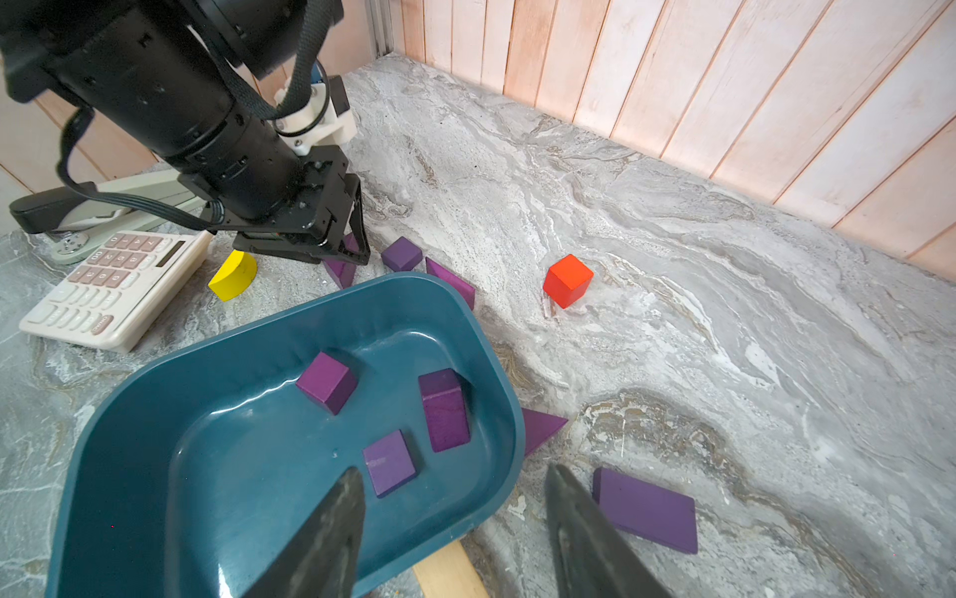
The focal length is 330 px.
### If the flat slab at (644, 511)'s image x-coordinate (increasing rightward) were mistakenly reported using the tan wooden block at (450, 568)'s, would the value be too large or too small?
Too small.

### Which side of the tan wooden block at (450, 568) is the midpoint between the tan wooden block at (450, 568) and the flat slab at (644, 511), right or left?
Right.

